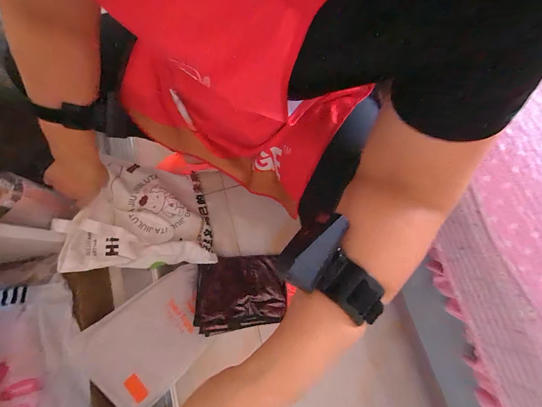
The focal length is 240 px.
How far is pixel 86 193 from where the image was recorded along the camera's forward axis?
45.8 cm

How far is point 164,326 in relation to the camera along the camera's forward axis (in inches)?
22.18

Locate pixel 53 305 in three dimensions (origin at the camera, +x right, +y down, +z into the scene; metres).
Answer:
(-0.430, 0.202, 0.472)

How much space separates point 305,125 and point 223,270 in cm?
46.8

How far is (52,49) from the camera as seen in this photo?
0.29 metres

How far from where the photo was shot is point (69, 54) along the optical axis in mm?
304

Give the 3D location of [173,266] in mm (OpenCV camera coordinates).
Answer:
(-267, 173, 654)

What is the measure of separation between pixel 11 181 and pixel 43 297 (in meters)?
0.23

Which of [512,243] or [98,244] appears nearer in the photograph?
[512,243]

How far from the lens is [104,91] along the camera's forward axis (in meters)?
0.37

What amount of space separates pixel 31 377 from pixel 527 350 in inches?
29.69

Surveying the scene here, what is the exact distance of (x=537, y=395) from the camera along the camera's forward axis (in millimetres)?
311

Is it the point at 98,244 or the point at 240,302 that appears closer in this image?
the point at 98,244

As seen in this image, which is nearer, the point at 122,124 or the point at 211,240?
the point at 122,124

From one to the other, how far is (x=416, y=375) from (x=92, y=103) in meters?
0.92

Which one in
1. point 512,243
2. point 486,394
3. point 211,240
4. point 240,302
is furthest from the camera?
point 211,240

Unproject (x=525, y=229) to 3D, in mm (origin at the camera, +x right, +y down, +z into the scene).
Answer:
(344, 36, 325)

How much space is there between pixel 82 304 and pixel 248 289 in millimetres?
377

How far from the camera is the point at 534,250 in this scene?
0.32m

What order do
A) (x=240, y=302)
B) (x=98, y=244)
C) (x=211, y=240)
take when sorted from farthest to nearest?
(x=211, y=240)
(x=240, y=302)
(x=98, y=244)

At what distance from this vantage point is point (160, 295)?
0.59 m

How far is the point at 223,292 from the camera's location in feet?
2.08

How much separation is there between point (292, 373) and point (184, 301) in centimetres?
51.2
